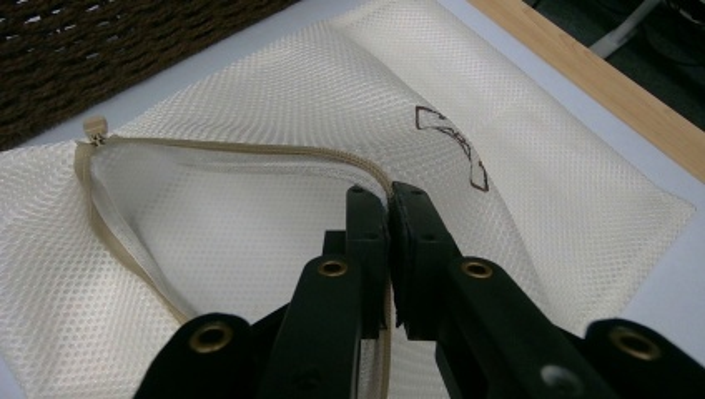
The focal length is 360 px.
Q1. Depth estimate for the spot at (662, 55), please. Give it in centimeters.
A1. Around 133 centimeters.

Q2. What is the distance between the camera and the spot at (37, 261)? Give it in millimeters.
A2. Estimated at 191 millimeters.

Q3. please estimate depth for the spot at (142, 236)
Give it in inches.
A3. Roughly 8 inches from the viewpoint.

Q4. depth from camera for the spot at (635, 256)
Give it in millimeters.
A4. Roughly 248 millimeters from the viewpoint.

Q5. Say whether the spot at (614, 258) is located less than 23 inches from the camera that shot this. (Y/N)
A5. Y.

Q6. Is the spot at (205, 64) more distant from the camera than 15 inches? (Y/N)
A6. N.

